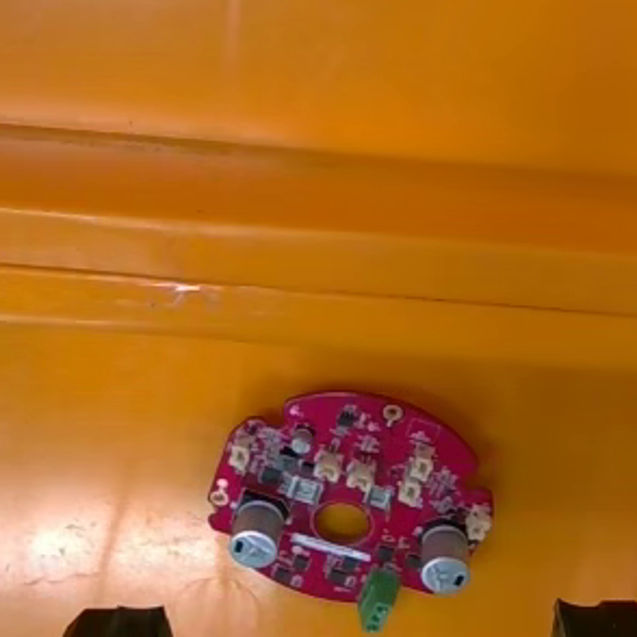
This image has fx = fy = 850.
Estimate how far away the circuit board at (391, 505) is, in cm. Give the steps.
Physical span ≈ 9.1 cm
Edge pixels: (218, 471), (490, 525)
Apparent span = √((490 - 218)² + (525 - 471)²) = 277 px
Depth = focal length · physical span / apparent span = 850 · 9.1 / 277 = 27.9 cm
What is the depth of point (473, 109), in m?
0.255
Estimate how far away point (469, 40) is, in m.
0.249
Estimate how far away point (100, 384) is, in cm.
28.1
